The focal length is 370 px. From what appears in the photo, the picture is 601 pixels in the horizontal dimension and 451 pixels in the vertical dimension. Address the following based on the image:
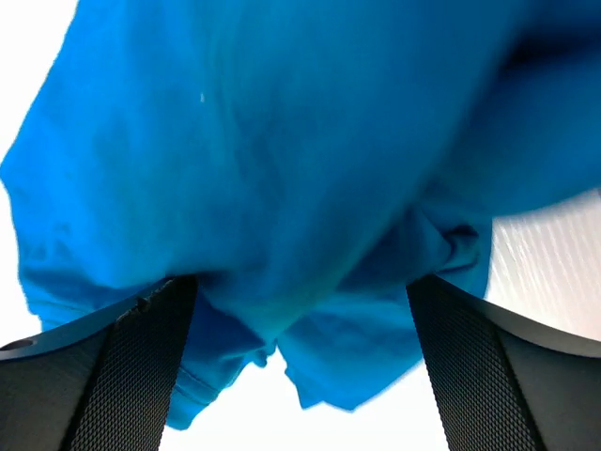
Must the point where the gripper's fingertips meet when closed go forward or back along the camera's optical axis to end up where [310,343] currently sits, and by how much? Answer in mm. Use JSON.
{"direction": "forward", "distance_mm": 21}

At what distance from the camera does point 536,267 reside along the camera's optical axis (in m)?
0.178

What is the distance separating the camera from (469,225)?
13.5cm

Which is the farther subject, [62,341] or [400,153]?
[400,153]

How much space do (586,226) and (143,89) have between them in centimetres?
19.8

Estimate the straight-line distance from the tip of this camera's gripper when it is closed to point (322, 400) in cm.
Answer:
8.1

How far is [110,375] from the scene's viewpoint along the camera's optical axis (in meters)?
0.085

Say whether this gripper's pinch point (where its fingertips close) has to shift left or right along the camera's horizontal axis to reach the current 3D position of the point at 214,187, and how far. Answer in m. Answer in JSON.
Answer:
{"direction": "left", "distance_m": 0.027}

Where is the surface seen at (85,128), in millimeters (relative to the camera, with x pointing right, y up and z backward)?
(-78, 36, -131)

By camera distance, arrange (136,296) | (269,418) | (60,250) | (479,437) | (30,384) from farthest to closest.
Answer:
(269,418) → (60,250) → (136,296) → (479,437) → (30,384)

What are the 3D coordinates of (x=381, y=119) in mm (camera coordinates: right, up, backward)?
(21, 29, -97)

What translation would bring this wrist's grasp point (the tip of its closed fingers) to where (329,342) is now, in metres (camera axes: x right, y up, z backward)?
(0.013, -0.032, -0.019)

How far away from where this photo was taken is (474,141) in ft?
0.356

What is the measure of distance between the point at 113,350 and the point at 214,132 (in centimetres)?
6.7

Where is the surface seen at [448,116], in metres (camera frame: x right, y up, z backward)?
(0.038, 0.030, -0.097)

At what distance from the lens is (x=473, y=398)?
9.3 centimetres

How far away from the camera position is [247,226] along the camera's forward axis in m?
0.117

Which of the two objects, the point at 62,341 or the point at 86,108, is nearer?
the point at 62,341

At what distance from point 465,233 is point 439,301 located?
3.6 centimetres

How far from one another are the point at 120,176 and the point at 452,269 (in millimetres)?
128

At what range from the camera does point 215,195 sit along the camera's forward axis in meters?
0.118

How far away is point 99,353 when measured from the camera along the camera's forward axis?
0.265 ft

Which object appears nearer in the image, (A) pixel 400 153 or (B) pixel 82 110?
(A) pixel 400 153

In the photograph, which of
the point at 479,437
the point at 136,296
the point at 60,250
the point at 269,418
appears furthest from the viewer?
the point at 269,418

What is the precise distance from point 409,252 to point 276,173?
2.21 inches

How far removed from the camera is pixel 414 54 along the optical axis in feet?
0.296

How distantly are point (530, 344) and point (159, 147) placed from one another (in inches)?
4.62
